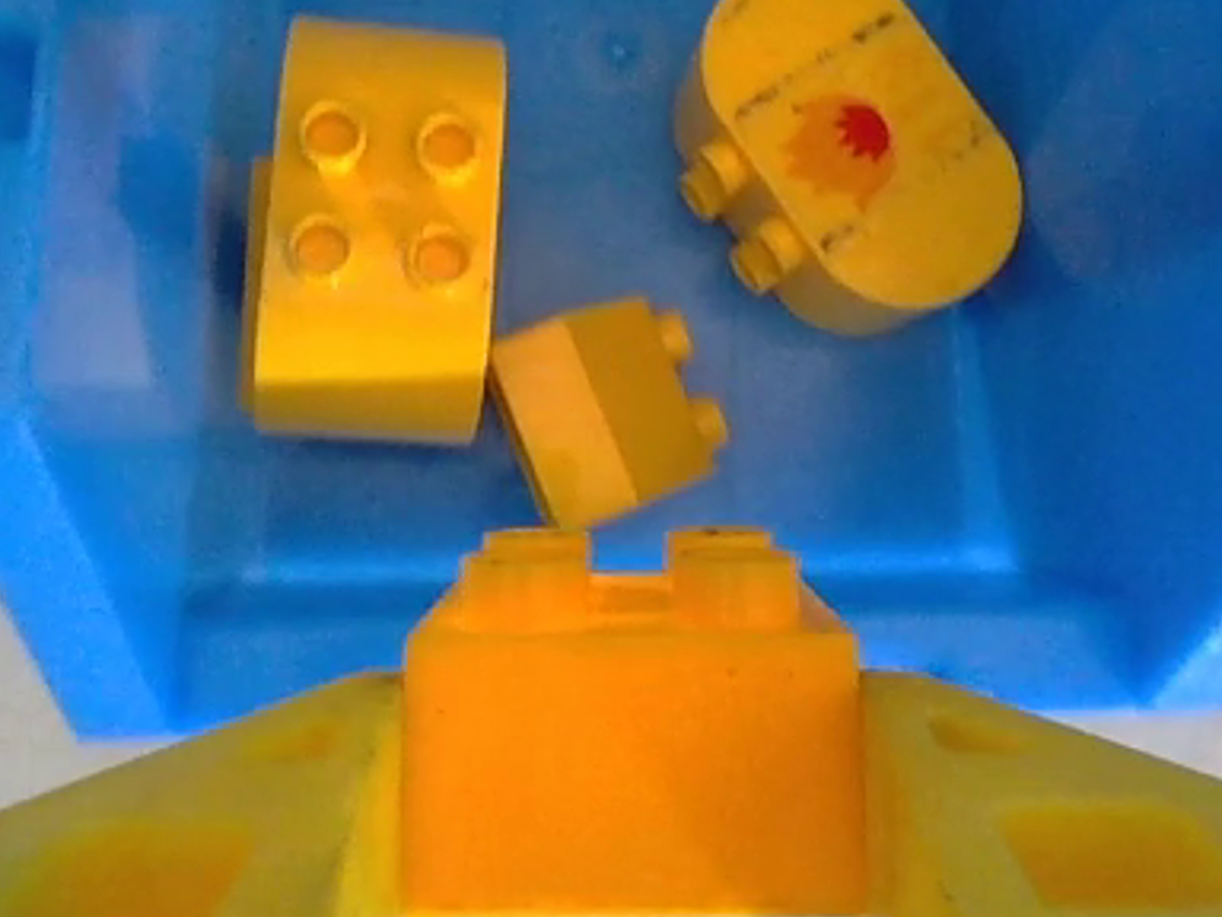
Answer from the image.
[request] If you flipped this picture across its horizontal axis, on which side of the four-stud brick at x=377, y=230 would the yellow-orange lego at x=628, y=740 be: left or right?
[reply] right
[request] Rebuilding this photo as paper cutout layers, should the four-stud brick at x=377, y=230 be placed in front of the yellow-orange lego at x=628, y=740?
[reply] no
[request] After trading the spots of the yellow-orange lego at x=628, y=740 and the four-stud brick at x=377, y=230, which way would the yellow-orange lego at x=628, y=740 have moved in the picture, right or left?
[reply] left
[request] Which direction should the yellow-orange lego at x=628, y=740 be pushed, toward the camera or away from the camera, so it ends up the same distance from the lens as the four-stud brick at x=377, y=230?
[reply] away from the camera
